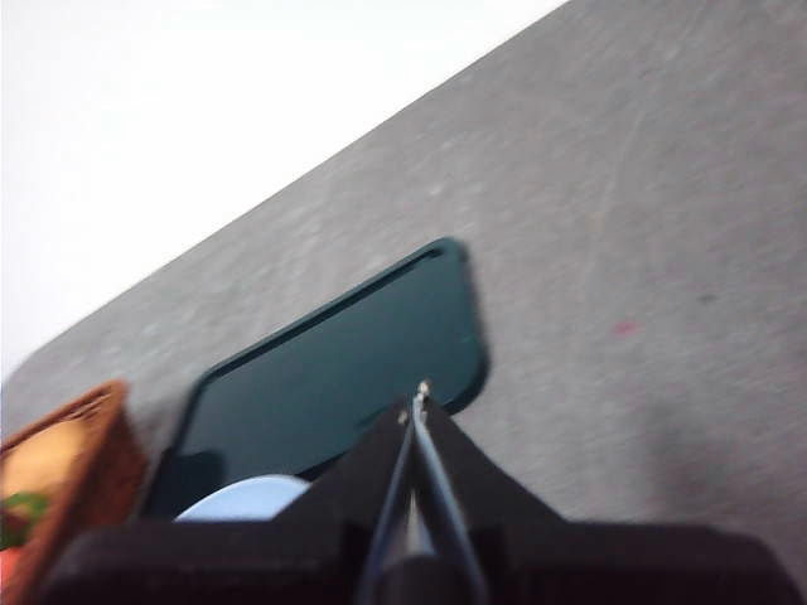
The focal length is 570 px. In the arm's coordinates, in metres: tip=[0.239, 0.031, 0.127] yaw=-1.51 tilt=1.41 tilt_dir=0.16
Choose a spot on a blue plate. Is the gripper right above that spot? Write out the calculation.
Blue plate: pixel (246, 499)
Going straight down, the gripper lands: below the image
Offset right in the image ≈ -0.158 m
Offset up in the image ≈ 0.111 m
Image right, in the arm's axes = (cos(yaw), sin(yaw)) = (cos(-1.51), sin(-1.51)) = (0.061, -0.998)
Image up, in the arm's axes = (-sin(yaw), cos(yaw)) = (0.998, 0.061)
Move = offset right * image right + offset up * image up = -0.158 * (0.061, -0.998) + 0.111 * (0.998, 0.061) = (0.101, 0.164) m
New position = tip + move = (0.239, 0.031) + (0.101, 0.164) = (0.340, 0.195) m
Length of the move = sqrt(0.101^2 + 0.164^2) = 0.193 m
Lined up (within 0.02 m)? 0.193 >= 0.02, so no
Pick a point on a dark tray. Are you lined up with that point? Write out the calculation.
Dark tray: pixel (341, 366)
Going straight down, the gripper lands: below the image
Offset right in the image ≈ -0.118 m
Offset up in the image ≈ 0.208 m
Image right, in the arm's axes = (cos(yaw), sin(yaw)) = (cos(-1.51), sin(-1.51)) = (0.061, -0.998)
Image up, in the arm's axes = (-sin(yaw), cos(yaw)) = (0.998, 0.061)
Move = offset right * image right + offset up * image up = -0.118 * (0.061, -0.998) + 0.208 * (0.998, 0.061) = (0.200, 0.130) m
New position = tip + move = (0.239, 0.031) + (0.200, 0.130) = (0.439, 0.161) m
Length of the move = sqrt(0.200^2 + 0.130^2) = 0.239 m
Lined up (within 0.02 m)? 0.239 >= 0.02, so no
